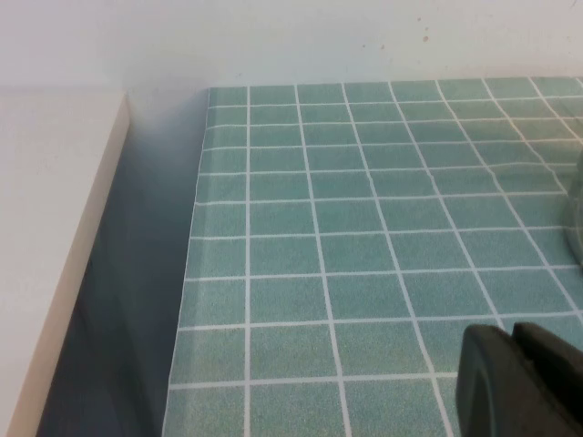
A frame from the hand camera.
(1) Report the depth value at the spot at pixel <578, 318>.
1) 34.2cm 2) 61.9cm
Solution: 1)
(2) Report the depth value at the spot at pixel <424, 198>.
1) 89.7cm 2) 22.0cm 3) 44.4cm 4) 10.9cm
Solution: 3)
(3) Report the depth value at the spot at pixel <334, 366>.
1) 93.5cm 2) 31.5cm 3) 54.3cm
Solution: 2)
(4) Report the depth value at the spot at pixel <209, 45>.
1) 123.0cm 2) 58.8cm
Solution: 2)
